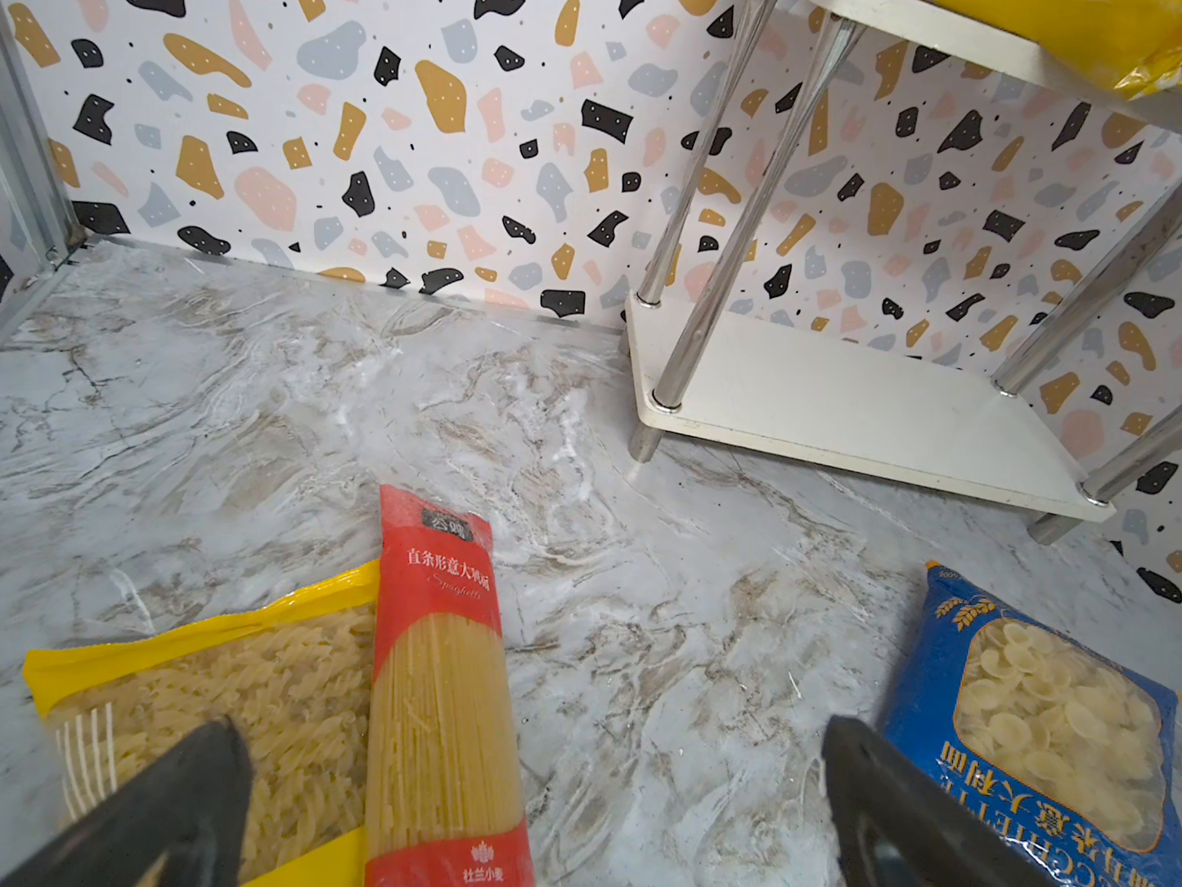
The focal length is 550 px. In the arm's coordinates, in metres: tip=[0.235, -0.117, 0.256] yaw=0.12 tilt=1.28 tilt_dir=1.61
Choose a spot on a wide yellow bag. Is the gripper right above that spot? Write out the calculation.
Wide yellow bag: at (251, 676)
Going straight down, the gripper lands: below the image
Gap right in the image ≈ -0.102 m
Gap up in the image ≈ 0.099 m
Image right, in the arm's axes = (cos(yaw), sin(yaw)) = (cos(0.12), sin(0.12)) = (0.993, 0.120)
Image up, in the arm's axes = (-sin(yaw), cos(yaw)) = (-0.120, 0.993)
Move = gap right × image right + gap up × image up = -0.102 × (0.993, 0.120) + 0.099 × (-0.120, 0.993) = (-0.113, 0.086) m
Goal = tip + move = (0.235, -0.117) + (-0.113, 0.086) = (0.122, -0.031) m
Length of the move = √((-0.113)² + 0.086²) = 0.142 m
Lined up (within 0.02 m)? 0.142 ≥ 0.02, so no
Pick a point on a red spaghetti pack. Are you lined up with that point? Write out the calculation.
Red spaghetti pack: at (439, 695)
Going straight down, the gripper lands: below the image
Gap right in the image ≈ -0.006 m
Gap up in the image ≈ 0.091 m
Image right, in the arm's axes = (cos(yaw), sin(yaw)) = (cos(0.12), sin(0.12)) = (0.993, 0.120)
Image up, in the arm's axes = (-sin(yaw), cos(yaw)) = (-0.120, 0.993)
Move = gap right × image right + gap up × image up = -0.006 × (0.993, 0.120) + 0.091 × (-0.120, 0.993) = (-0.017, 0.090) m
Goal = tip + move = (0.235, -0.117) + (-0.017, 0.090) = (0.218, -0.027) m
Length of the move = √((-0.017)² + 0.090²) = 0.092 m
Lined up (within 0.02 m)? 0.092 ≥ 0.02, so no
